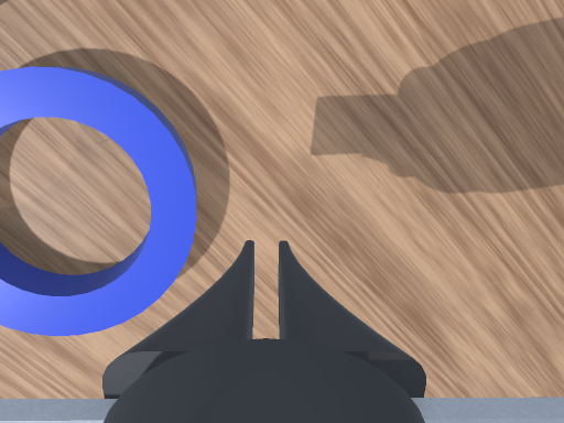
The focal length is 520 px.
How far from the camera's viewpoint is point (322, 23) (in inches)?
9.16

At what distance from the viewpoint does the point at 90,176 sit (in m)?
0.236

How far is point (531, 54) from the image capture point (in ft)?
0.822

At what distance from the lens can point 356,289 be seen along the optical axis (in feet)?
0.888

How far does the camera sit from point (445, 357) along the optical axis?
0.290 metres

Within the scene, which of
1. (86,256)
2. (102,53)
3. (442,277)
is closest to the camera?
(102,53)

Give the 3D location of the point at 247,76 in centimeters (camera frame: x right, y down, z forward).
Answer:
(-1.5, -6.0, 23.4)

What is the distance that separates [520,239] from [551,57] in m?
0.092

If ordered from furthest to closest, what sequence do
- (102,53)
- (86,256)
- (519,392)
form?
1. (519,392)
2. (86,256)
3. (102,53)

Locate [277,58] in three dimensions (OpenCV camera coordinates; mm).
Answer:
(-2, -68, 234)

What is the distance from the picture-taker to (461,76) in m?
0.248

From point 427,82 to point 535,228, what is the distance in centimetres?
10.0

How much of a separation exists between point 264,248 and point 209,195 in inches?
1.49

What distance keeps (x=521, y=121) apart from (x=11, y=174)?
9.47 inches

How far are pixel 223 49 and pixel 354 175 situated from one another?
0.278 feet

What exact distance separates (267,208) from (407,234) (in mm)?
73

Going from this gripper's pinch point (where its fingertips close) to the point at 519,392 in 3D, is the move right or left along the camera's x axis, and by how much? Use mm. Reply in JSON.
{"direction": "right", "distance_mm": 143}

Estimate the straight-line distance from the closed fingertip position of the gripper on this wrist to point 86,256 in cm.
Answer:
12.1

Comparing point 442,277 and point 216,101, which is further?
point 442,277

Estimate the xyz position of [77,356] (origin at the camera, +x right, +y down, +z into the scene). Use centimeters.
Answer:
(-10.1, 7.1, 25.8)

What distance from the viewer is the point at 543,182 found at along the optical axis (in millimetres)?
270

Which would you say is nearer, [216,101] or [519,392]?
[216,101]

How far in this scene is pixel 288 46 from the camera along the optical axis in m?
0.233

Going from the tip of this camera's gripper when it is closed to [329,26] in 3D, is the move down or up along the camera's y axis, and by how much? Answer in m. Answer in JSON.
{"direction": "up", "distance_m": 0.098}

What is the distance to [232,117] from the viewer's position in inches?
9.37

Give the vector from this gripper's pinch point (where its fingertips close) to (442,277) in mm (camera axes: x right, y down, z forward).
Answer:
(89, 19, 115)

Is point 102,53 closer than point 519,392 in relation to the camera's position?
Yes
